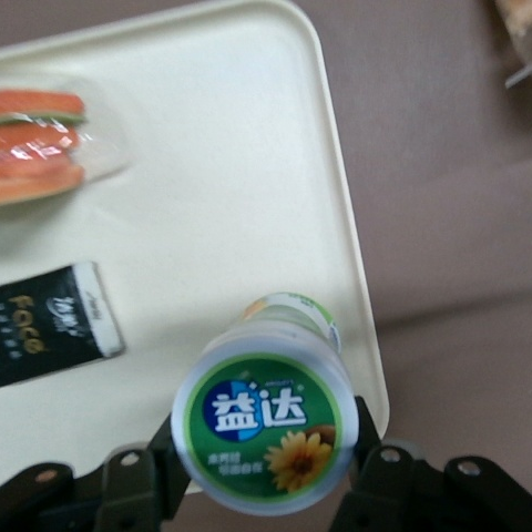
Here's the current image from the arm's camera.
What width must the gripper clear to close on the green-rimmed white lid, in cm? Approximately 5.5 cm.
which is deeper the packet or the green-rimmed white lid The packet.
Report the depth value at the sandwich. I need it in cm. Approximately 20.0 cm.
